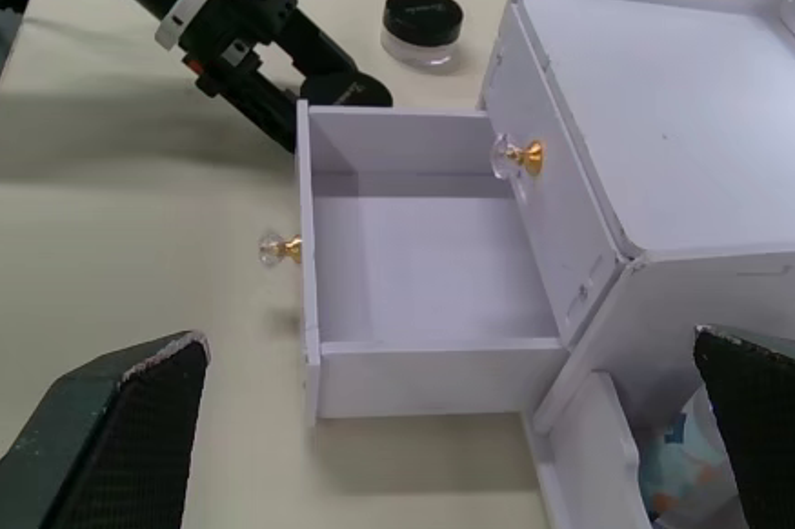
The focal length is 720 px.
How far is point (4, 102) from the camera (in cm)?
38.3
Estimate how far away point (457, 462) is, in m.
0.293
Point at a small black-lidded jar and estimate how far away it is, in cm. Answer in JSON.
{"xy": [421, 19], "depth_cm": 45.6}
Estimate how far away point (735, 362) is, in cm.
9.2
